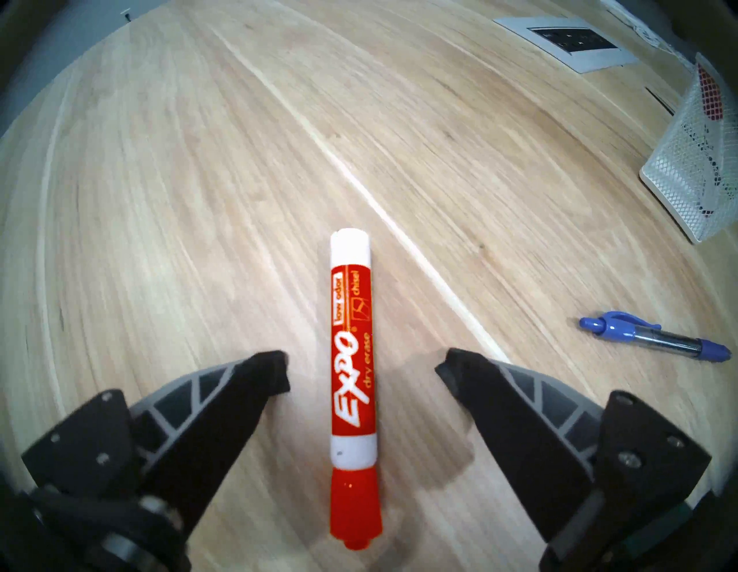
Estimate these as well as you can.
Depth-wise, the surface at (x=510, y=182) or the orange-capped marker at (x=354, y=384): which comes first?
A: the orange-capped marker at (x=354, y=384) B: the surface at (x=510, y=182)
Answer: A
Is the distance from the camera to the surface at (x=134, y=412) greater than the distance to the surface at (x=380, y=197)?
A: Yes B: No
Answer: B
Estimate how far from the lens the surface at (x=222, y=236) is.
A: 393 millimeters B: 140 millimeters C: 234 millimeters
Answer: B
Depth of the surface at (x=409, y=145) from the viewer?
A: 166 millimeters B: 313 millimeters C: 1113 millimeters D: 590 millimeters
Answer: A
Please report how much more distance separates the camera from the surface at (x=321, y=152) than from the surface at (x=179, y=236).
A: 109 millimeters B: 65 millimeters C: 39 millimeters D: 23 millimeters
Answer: D
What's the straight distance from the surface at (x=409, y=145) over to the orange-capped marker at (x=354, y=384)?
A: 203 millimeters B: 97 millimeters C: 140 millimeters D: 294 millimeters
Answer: C
